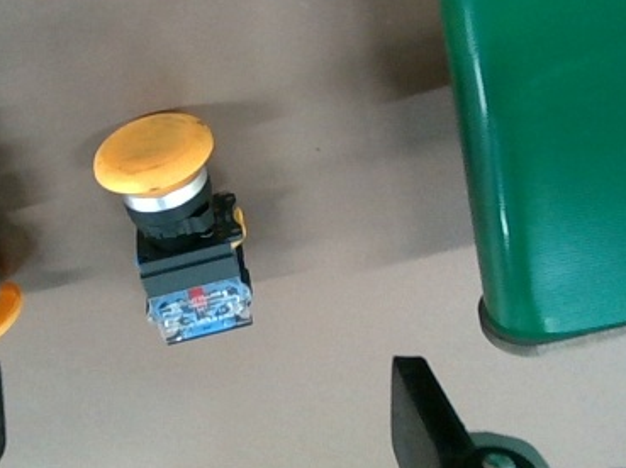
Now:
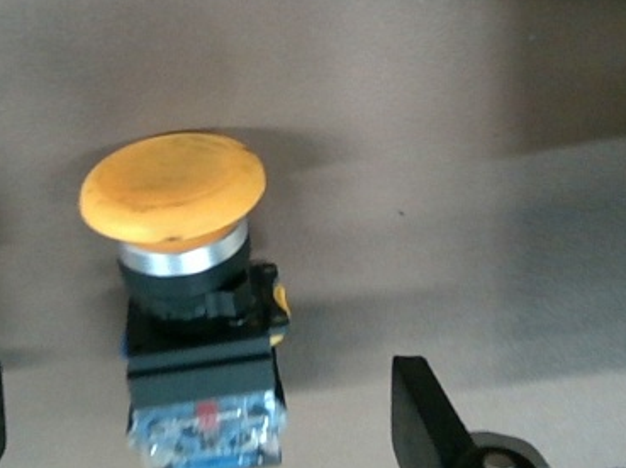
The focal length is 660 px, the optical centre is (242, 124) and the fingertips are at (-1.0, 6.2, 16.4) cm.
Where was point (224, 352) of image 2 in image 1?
[201, 256]
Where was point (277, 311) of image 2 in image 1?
[234, 225]
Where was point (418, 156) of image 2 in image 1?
[322, 110]
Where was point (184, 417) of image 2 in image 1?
[182, 300]
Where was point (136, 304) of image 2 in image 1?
[140, 230]
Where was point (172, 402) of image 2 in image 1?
[172, 291]
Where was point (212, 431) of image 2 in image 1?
[203, 307]
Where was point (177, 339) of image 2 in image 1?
[169, 251]
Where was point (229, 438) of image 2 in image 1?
[215, 310]
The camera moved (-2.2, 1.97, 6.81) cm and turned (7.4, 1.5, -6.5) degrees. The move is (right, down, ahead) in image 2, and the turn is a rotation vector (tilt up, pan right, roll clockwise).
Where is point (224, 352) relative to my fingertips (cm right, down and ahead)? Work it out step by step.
Match in image 1: (201, 256)
Lens distortion: small
Without the rotation = (201, 256) rotated by (-7.4, -1.5, 6.5) degrees = (162, 341)
Parallax in x = 162 - 224 = -62 px
Pixels from centre = 162 - 242 = -80 px
Depth = (focal length × move right - pixels from centre × move ahead) / parallax = (660 × (-2.2) - (-80) × 6.81) / (-62) = (-1452 - (-544.8)) / (-62) = -907.2 / (-62) = 14.6 cm
Right of the camera = (x - centre x) × depth / focal length = (224 - 242) × 14.6 / 660 = -0.4 cm
Down from the camera = (y - centre y) × depth / focal length = (352 - 124) × 14.6 / 660 = 5.0 cm
From the fingertips = (right, down, depth) - fingertips = (-0.4, 5.0, 14.6) - (-1.0, 6.2, 16.4) = (0.6, -1.2, -1.8) cm
Is that point where the fingertips would close? maybe
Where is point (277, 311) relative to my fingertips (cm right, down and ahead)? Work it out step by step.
Match in image 1: (234, 225)
Lens distortion: small
Without the rotation = (234, 225) rotated by (-7.4, -1.5, 6.5) degrees = (200, 312)
Parallax in x = 200 - 277 = -77 px
Pixels from centre = 200 - 242 = -42 px
Depth = (focal length × move right - pixels from centre × move ahead) / parallax = (660 × (-2.2) - (-42) × 6.81) / (-77) = (-1452 - (-286.02)) / (-77) = -1165.98 / (-77) = 15.1 cm
Right of the camera = (x - centre x) × depth / focal length = (277 - 242) × 15.1 / 660 = 0.8 cm
Down from the camera = (y - centre y) × depth / focal length = (311 - 124) × 15.1 / 660 = 4.3 cm
From the fingertips = (right, down, depth) - fingertips = (0.8, 4.3, 15.1) - (-1.0, 6.2, 16.4) = (1.8, -1.9, -1.3) cm
Is that point where the fingertips would close? no
